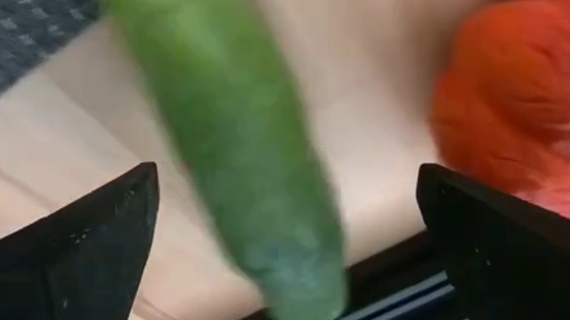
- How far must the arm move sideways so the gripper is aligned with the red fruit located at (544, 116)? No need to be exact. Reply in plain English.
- Close to 2 inches to the right.
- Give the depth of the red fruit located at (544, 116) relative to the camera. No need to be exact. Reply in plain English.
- Somewhere near 4 inches.
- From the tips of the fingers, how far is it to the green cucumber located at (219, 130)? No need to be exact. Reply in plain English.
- About 1 inch.
